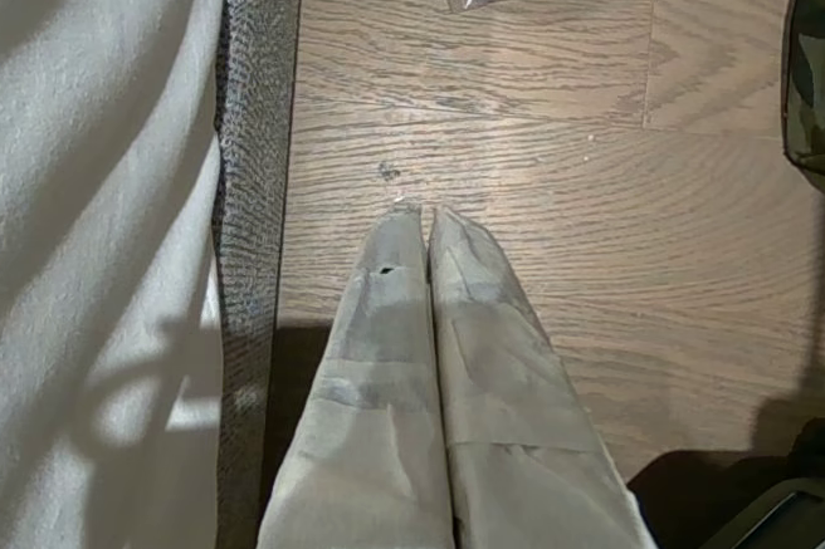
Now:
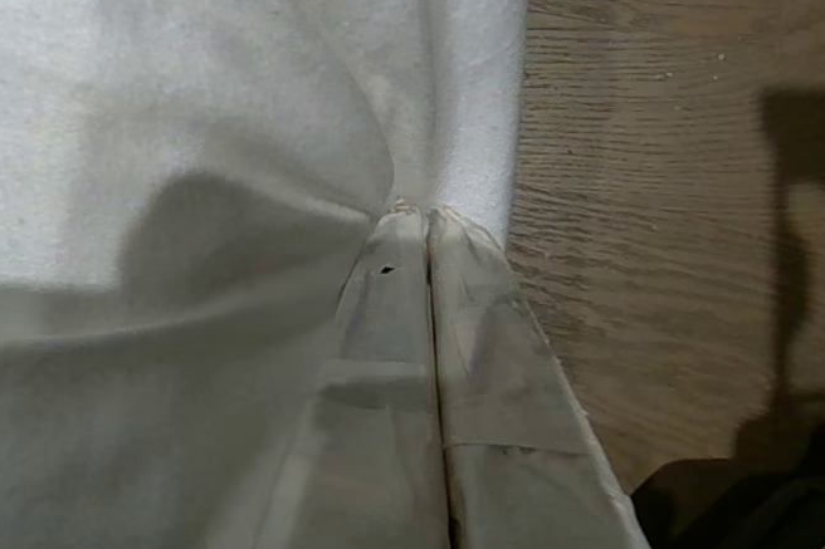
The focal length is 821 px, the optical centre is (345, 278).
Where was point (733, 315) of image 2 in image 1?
[623, 394]
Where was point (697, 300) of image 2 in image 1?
[586, 383]
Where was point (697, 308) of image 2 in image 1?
[587, 390]
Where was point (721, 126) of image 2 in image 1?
[595, 207]
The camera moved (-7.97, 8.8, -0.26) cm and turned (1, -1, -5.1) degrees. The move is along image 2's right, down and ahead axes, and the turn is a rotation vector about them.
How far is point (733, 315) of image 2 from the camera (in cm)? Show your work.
Match in image 1: (623, 394)
Lens distortion: small
Without the rotation = (623, 394) rotated by (-1, 1, 5.1) degrees = (628, 435)
Shift in y = 435 - 315 = 120 px
Pixels from centre = 435 - 278 = 157 px
Depth = (focal length · move down - pixels from centre · move ahead) / shift = (821 · 8.8 - 157 · (-0.26)) / 120 = (7224.8 - (-40.82)) / 120 = 7265.62 / 120 = 60.5 cm
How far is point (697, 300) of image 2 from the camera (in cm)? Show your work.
Match in image 1: (586, 383)
Lens distortion: small
Without the rotation = (586, 383) rotated by (-1, 1, 5.1) degrees = (591, 420)
Shift in y = 420 - 300 = 120 px
Pixels from centre = 420 - 278 = 142 px
Depth = (focal length · move down - pixels from centre · move ahead) / shift = (821 · 8.8 - 142 · (-0.26)) / 120 = (7224.8 - (-36.92)) / 120 = 7261.72 / 120 = 60.5 cm
